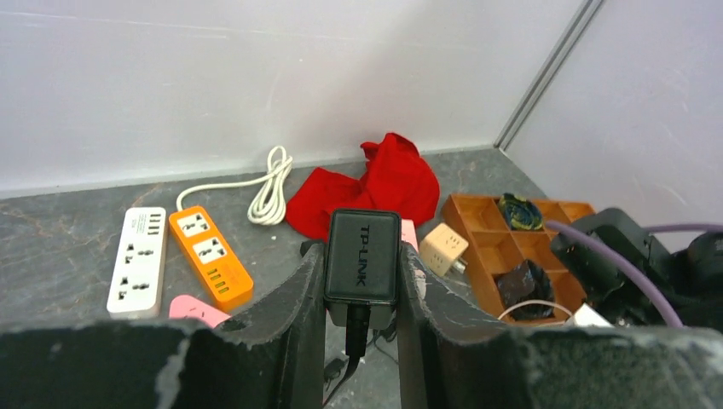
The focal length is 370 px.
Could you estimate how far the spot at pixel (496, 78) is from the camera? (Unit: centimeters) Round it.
About 80 cm.
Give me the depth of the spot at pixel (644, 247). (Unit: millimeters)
About 314 mm from the camera.
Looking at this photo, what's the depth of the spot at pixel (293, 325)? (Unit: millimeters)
Close to 73 mm.
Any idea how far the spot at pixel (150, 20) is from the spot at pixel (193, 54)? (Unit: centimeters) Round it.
Around 6 cm, point to point.
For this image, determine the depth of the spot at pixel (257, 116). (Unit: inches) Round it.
Its depth is about 24 in.
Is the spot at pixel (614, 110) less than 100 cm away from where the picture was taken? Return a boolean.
True
